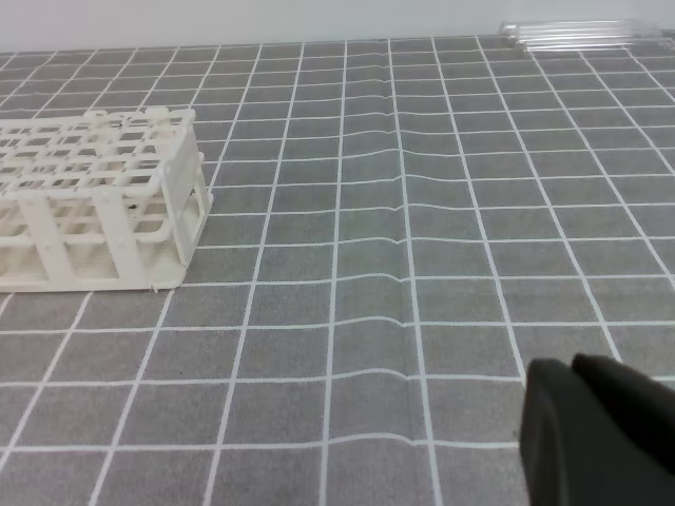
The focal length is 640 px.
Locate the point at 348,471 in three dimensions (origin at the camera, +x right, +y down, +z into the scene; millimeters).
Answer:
(9, 84, 268)

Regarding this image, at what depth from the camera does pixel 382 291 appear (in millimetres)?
363

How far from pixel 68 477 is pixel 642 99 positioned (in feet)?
1.75

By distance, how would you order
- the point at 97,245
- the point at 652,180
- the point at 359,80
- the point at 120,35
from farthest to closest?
the point at 120,35 → the point at 359,80 → the point at 652,180 → the point at 97,245

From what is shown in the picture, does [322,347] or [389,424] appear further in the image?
[322,347]

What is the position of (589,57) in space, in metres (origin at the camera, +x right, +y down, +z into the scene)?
(0.264, -0.215, 0.651)

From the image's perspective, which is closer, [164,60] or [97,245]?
[97,245]

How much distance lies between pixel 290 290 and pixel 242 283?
0.100ft

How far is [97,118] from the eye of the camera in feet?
1.34

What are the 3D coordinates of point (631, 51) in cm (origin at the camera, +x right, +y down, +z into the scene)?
(31.1, -22.5, 66.0)

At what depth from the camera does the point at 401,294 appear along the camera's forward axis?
1.186ft

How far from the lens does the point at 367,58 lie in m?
0.68

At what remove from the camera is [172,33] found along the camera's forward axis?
0.74 meters

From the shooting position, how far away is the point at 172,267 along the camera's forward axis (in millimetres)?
380

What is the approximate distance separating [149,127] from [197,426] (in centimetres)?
19.8

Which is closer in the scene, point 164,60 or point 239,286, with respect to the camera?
point 239,286

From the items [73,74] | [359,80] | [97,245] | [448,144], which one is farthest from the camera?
[73,74]

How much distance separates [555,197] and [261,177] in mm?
210

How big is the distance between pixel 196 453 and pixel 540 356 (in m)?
0.17

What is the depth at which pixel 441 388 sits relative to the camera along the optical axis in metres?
0.30

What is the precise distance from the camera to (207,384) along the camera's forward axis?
31.3 cm

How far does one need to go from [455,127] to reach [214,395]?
330 mm

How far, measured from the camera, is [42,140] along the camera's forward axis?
0.41 metres
